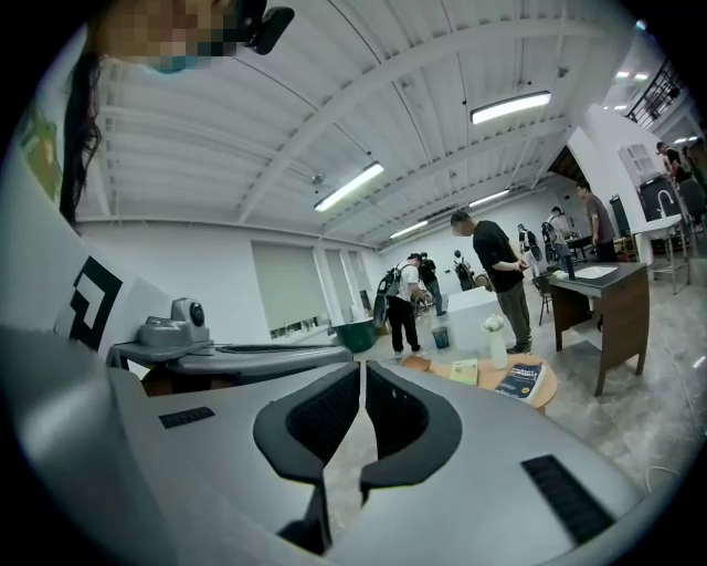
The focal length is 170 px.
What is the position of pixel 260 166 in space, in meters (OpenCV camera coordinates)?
(-1.205, -1.364, 1.561)

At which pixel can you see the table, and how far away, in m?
[493,383], 0.644 m

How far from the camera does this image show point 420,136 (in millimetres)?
1750

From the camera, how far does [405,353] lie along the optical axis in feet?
7.909

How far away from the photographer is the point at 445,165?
87.69 inches

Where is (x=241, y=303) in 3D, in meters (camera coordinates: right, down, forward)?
(-1.732, 0.316, 2.081)

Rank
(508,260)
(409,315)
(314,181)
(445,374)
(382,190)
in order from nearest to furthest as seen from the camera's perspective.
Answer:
1. (445,374)
2. (508,260)
3. (314,181)
4. (409,315)
5. (382,190)

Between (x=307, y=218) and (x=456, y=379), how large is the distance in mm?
3432

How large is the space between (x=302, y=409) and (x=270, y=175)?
2.245 meters

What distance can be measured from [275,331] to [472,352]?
2.926m

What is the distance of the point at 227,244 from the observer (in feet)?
6.829

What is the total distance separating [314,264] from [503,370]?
12.208ft

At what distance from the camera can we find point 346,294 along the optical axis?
4.394m

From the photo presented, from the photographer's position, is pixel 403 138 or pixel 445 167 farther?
pixel 445 167

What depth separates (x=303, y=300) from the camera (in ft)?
10.614

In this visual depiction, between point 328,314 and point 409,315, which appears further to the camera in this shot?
point 328,314

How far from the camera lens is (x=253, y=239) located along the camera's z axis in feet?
8.237

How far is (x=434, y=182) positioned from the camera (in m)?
3.023
